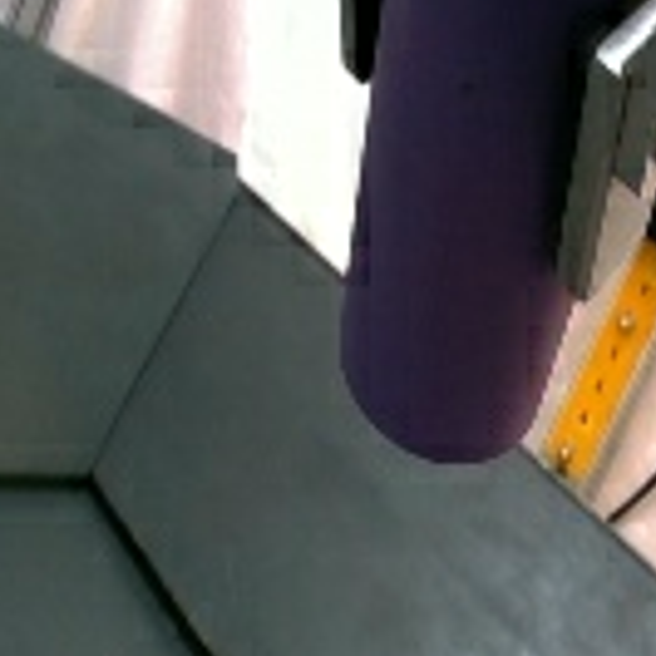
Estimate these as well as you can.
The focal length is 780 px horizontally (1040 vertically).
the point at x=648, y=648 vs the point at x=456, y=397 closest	point at x=456, y=397
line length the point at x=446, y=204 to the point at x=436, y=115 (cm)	1.1
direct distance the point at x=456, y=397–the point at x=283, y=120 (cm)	61.1
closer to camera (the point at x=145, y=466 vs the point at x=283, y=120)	point at x=145, y=466
